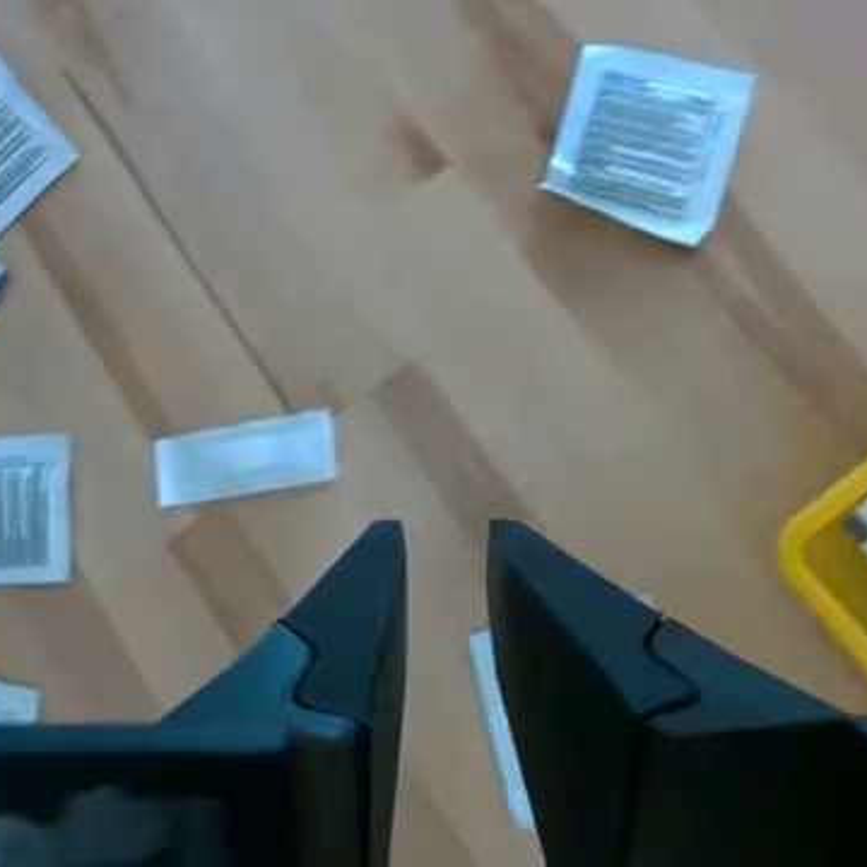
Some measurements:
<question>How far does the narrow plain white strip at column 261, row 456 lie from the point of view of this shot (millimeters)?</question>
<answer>250</answer>
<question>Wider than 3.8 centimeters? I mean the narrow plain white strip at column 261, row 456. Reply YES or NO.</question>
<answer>NO</answer>
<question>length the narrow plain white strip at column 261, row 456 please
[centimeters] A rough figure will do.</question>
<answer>6</answer>
